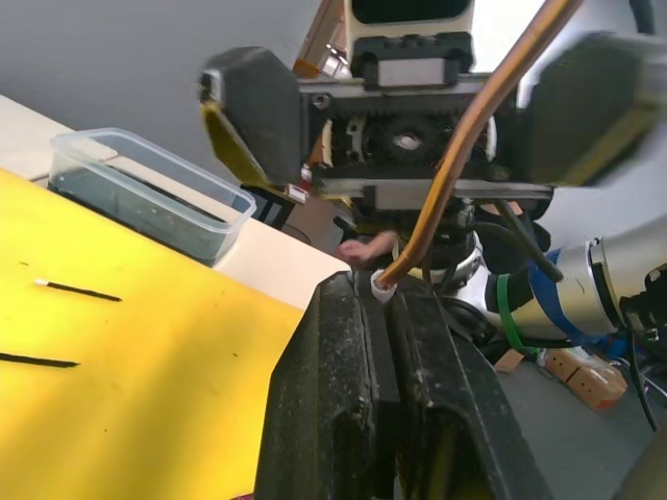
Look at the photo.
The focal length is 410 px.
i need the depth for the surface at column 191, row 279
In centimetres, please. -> 37.4 cm.
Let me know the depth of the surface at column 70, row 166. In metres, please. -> 0.412 m.
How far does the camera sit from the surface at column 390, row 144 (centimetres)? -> 12.9 cm.
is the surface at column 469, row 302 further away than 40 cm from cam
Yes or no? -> No.
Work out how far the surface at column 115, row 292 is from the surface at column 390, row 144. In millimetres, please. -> 270 mm.
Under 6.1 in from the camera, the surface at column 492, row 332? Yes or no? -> No.
